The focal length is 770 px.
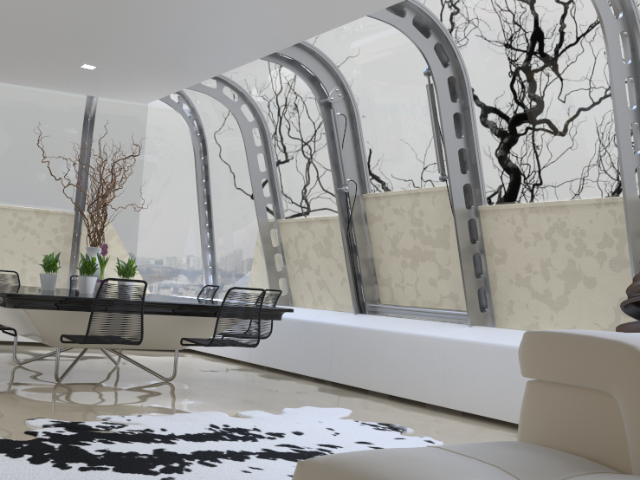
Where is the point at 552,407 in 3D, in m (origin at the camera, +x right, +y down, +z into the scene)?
(0.76, 0.55, 2.53)

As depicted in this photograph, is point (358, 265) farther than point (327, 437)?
Yes

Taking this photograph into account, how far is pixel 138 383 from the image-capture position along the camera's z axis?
672cm

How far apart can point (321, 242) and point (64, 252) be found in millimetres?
3639

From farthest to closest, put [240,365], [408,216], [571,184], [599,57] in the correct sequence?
[240,365] > [408,216] > [571,184] > [599,57]

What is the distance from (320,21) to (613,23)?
200 cm

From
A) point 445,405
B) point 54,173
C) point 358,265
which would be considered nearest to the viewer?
point 445,405

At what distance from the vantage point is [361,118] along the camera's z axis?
7.58 metres

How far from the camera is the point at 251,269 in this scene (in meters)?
9.71

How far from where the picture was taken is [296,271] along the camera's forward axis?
350 inches

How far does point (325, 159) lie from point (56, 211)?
3.75 metres

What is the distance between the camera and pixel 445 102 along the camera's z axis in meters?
6.35

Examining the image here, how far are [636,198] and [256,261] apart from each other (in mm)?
5244

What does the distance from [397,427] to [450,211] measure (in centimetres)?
217

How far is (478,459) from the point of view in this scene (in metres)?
2.16

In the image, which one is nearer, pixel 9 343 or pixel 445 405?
pixel 445 405

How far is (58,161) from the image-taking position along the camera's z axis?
961cm

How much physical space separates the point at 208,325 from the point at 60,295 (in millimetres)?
1377

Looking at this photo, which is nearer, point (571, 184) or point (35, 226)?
point (571, 184)

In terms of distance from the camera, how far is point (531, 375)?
2.60m

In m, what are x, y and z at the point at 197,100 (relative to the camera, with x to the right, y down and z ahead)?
(-1.51, -1.72, 9.49)

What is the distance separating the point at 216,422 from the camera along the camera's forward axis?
5.03m

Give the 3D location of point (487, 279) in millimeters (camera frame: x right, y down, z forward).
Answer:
(1425, 339, 6621)
